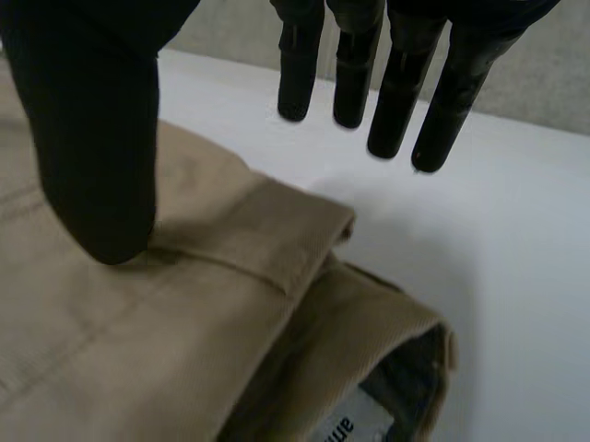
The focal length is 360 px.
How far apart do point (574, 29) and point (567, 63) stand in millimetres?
34

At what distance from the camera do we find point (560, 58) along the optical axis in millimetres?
423

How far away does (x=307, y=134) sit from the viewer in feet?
1.061

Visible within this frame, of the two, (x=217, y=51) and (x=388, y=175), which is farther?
(x=217, y=51)

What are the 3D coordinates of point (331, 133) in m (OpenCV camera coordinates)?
(0.036, -0.077, 0.331)

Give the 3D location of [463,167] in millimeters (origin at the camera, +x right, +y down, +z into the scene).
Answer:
(139, -41, 294)

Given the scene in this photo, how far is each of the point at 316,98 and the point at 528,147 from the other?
0.772ft

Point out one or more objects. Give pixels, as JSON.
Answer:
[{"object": "white label", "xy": [343, 425]}, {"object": "shorts", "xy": [185, 321]}]

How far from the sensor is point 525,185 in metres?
0.275

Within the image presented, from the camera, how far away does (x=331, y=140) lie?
31.8 centimetres

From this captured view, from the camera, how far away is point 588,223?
0.235 metres

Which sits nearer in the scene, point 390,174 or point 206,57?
point 390,174

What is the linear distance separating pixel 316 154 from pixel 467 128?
0.706 ft

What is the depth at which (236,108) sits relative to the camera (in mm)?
378

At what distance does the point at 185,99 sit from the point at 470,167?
0.290 m

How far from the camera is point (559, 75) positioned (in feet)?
1.409

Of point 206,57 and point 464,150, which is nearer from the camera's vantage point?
point 464,150

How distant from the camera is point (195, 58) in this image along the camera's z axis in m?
0.643
